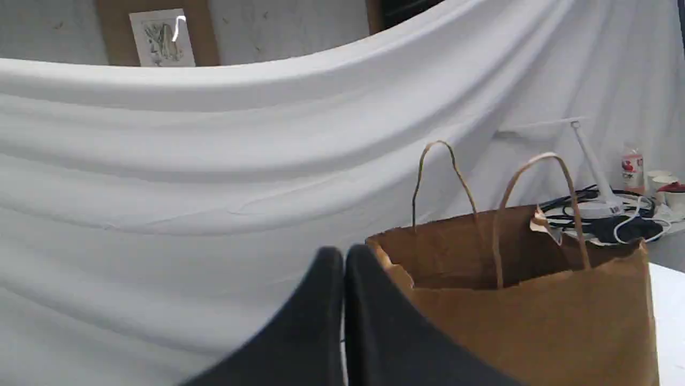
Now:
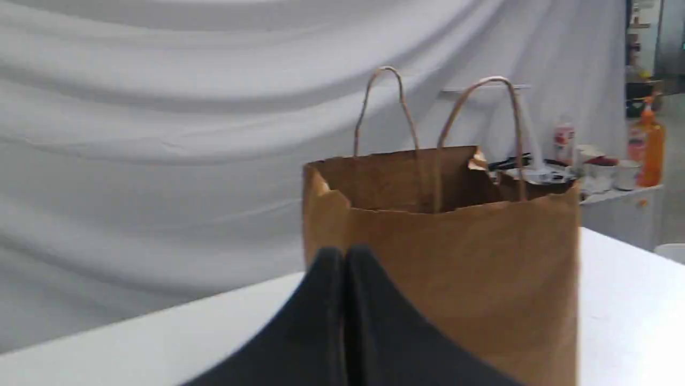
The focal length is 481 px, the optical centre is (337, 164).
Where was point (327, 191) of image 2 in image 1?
[390, 265]
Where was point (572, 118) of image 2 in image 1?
[639, 143]
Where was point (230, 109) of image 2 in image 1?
[290, 173]
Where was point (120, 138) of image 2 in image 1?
[191, 210]
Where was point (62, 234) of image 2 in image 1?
[144, 305]
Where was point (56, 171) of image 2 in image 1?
[137, 247]
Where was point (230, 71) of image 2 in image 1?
[287, 137]
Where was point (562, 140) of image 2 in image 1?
[630, 168]
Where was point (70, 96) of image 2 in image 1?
[146, 177]
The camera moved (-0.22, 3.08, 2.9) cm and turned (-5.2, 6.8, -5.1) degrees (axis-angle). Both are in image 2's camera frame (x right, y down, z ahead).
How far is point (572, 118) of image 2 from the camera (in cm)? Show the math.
Same point in image 1: (639, 143)
Lens distortion: small
Corrected for the turn = (639, 143) rotated by (5.2, -6.8, 5.1) degrees = (568, 125)
Disparity in y = 125 − 118 = 7 px, too small to triangulate
Estimated depth ≈ 203.6 cm
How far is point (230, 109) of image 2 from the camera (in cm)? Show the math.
Same point in image 1: (290, 173)
Lens distortion: small
Corrected for the turn = (290, 173) rotated by (5.2, -6.8, 5.1) degrees = (233, 122)
Disparity in y = 122 − 109 = 13 px
Pixels from centre = 122 − 164 = -42 px
Depth = (focal length × move down − pixels from centre × move ahead) ÷ disparity = (481 × 3.08 − (-42) × 2.9) ÷ 13 = (1481.48 − (-121.8)) ÷ 13 = 1603.28 ÷ 13 = 123.3 cm
